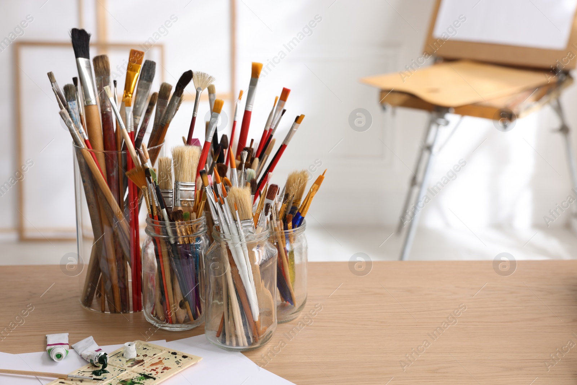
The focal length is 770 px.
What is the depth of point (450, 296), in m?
0.957
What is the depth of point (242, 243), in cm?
79.5
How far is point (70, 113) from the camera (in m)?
0.853
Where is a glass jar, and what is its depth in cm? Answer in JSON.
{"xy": [107, 232], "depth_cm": 88.2}
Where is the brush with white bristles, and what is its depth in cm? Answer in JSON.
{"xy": [199, 87], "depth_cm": 86.9}
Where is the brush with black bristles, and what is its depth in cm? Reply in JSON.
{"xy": [89, 92], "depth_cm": 86.5}
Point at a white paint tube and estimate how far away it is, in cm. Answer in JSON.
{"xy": [91, 352], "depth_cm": 80.9}
